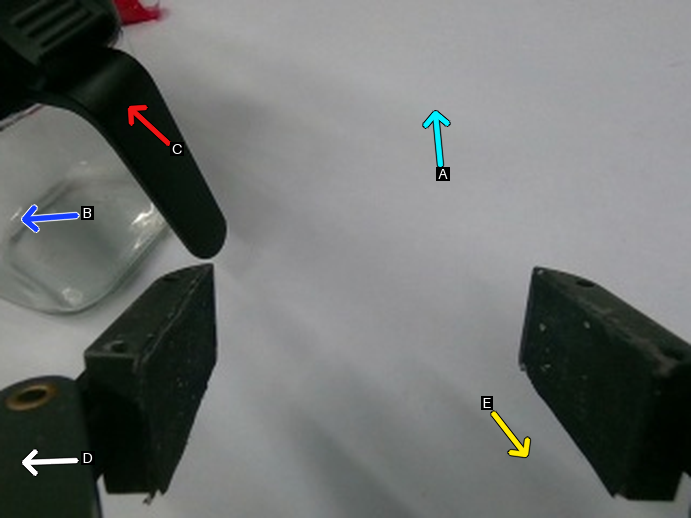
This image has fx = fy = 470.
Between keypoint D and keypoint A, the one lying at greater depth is keypoint A.
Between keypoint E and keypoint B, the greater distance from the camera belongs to keypoint B.
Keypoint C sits 10 centimeters from the camera.
